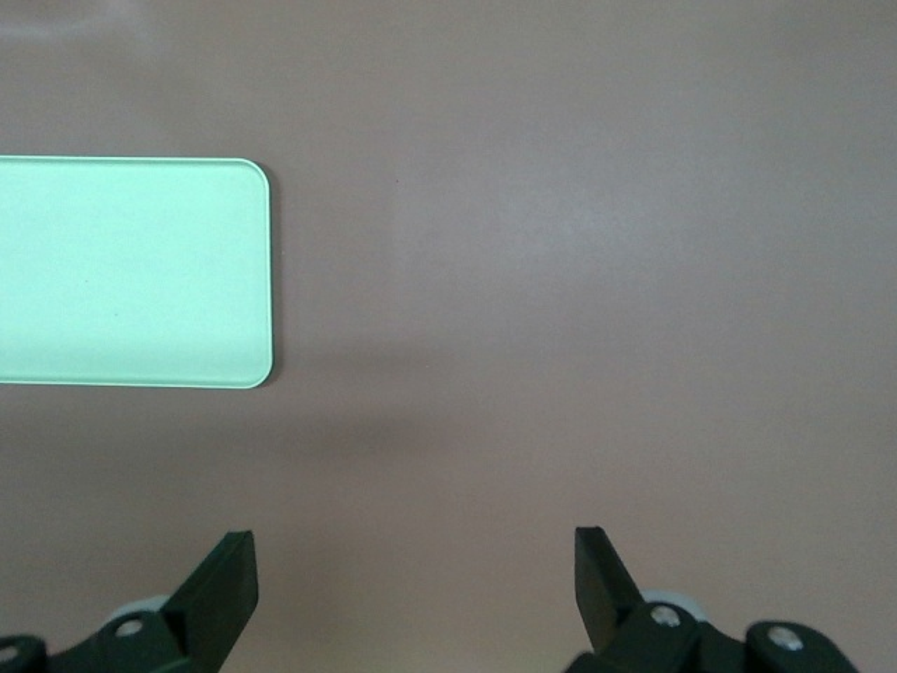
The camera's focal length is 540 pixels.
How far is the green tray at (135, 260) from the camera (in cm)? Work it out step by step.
Physical size ~ 26.5 cm
Edges: (135, 159), (135, 384)
Apparent size = 384 - 159 = 225 px
Distance = focal length * physical size / apparent size = 540 * 26.5 / 225 = 63.6 cm
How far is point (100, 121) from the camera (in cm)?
61.9
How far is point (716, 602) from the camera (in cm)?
66.4
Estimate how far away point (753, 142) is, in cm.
60.2
